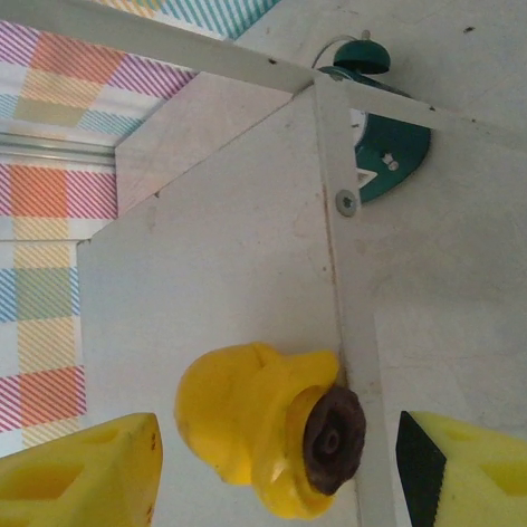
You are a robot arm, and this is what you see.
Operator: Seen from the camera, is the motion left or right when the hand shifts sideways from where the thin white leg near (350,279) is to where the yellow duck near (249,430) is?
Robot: left
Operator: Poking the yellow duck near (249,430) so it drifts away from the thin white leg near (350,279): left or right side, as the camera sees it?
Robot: right
